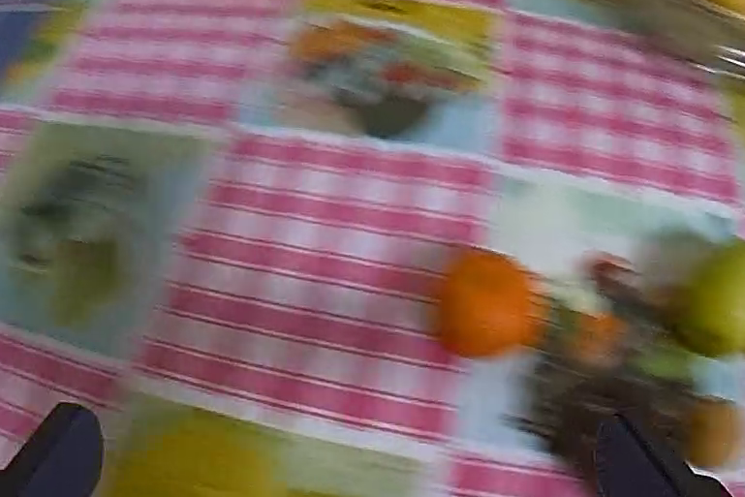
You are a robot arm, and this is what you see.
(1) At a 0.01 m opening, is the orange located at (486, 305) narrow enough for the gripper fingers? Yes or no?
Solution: No
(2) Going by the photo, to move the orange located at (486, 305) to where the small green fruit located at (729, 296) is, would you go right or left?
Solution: Right
